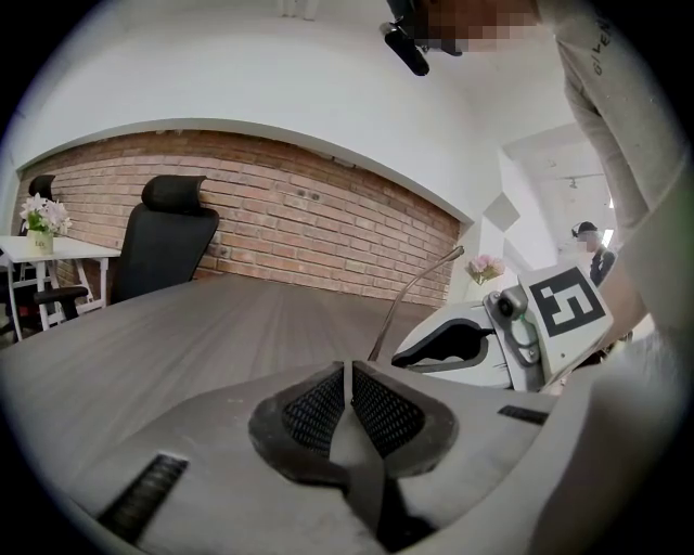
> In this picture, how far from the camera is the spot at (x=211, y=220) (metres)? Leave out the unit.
0.510
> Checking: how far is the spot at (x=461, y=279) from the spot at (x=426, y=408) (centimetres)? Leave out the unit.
128.7
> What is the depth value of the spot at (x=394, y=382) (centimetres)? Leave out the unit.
7.5
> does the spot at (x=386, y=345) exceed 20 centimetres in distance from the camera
Yes
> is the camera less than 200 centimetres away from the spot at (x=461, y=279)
Yes
